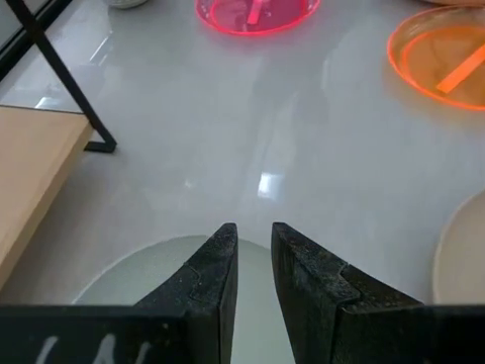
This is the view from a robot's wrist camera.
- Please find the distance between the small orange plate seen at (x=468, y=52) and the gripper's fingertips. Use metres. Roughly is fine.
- 0.36 metres
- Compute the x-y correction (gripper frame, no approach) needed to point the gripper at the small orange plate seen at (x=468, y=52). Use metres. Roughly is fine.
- right: 0.24 metres, up: 0.07 metres
